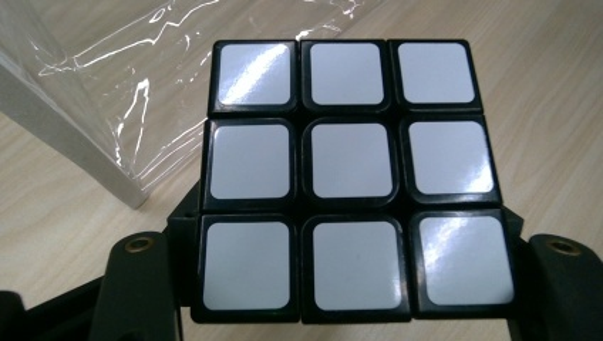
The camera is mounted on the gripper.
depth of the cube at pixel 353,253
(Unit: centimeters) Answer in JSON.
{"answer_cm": 6.0}

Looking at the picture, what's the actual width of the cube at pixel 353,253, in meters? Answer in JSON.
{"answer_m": 0.019}

